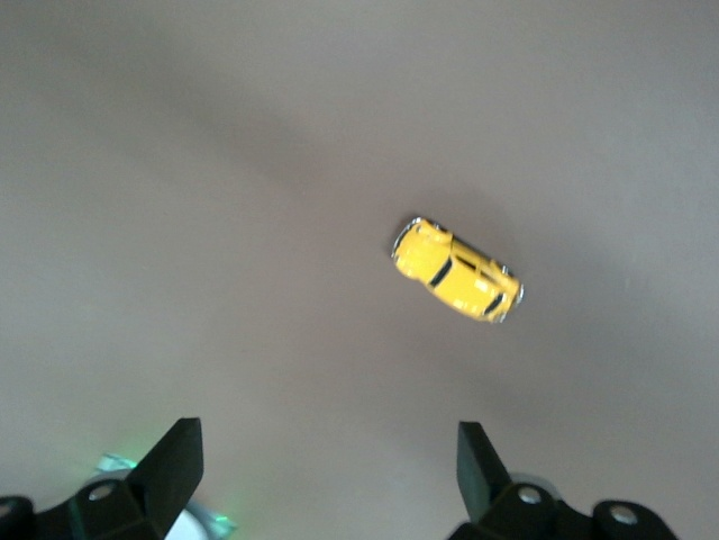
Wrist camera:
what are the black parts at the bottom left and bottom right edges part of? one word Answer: gripper
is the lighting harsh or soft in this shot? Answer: soft, a bit dim
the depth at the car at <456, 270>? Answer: 34 cm
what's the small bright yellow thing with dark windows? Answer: a toy car
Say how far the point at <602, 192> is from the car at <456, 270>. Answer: 12 cm
